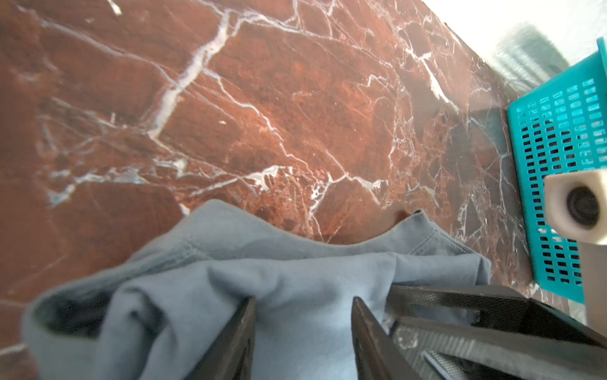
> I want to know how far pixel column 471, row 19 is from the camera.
326 mm
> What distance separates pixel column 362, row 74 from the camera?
176 mm
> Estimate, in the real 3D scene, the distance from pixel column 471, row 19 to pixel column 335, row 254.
417 mm
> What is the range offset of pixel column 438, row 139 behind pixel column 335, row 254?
97 mm
